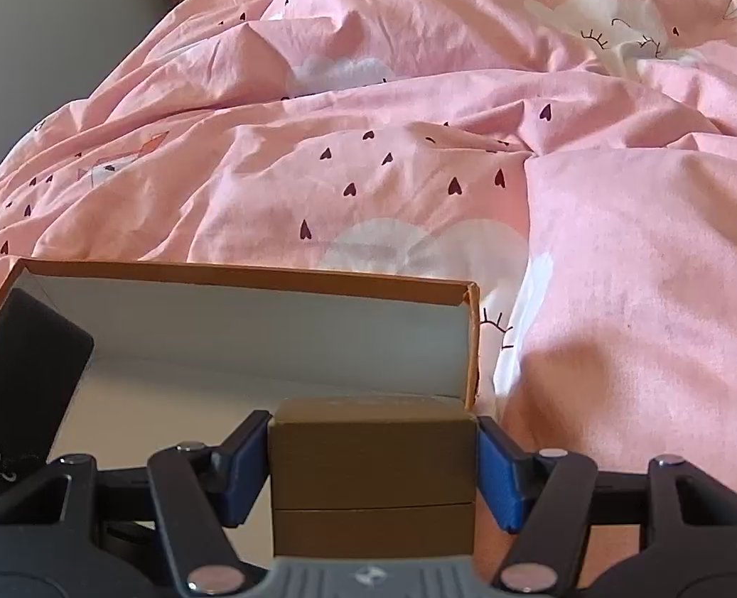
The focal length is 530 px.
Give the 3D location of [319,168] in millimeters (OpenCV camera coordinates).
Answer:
(-40, -107, 426)

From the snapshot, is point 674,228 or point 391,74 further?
point 391,74

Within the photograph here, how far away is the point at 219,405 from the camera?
0.354 meters

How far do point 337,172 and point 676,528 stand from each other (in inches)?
15.14

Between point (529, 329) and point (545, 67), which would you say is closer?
point (529, 329)

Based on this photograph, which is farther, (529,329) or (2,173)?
(2,173)

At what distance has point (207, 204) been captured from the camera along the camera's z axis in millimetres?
451

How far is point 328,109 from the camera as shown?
1.814 feet

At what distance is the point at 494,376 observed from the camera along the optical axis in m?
0.328

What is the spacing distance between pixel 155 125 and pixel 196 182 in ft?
0.544

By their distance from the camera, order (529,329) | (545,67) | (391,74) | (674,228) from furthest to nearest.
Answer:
1. (391,74)
2. (545,67)
3. (529,329)
4. (674,228)

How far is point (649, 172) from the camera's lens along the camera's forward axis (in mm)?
276

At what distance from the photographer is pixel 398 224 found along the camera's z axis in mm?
378

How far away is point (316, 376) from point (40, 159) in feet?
1.651

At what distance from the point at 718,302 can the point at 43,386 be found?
0.426 metres

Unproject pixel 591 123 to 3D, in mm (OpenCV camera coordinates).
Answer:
(181, -143, 390)

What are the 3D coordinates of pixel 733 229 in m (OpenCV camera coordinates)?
(0.190, -0.036, 0.229)

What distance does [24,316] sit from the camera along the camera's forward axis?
1.040 ft

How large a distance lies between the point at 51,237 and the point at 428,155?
35.2 cm

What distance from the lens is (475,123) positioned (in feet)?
1.455

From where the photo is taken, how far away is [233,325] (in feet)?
1.029

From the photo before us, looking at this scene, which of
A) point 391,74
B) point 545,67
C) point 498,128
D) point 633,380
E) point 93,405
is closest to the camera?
point 633,380

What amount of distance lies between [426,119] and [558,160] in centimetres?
17.9
